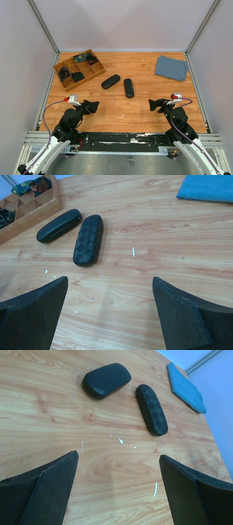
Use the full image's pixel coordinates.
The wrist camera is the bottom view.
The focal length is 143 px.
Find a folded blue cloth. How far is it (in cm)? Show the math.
Pixel: (185, 387)
Endpoints: (168, 372), (206, 412)
Span in the image = √((206 − 168)² + (412 − 372)²) = 55 px
Real span ≈ 26.6 cm
Distance from the camera = focal length × real span / span in the image = 143 × 26.6 / 55 = 69.2 cm
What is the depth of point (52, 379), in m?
0.269
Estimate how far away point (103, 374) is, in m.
0.313
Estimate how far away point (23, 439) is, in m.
0.203
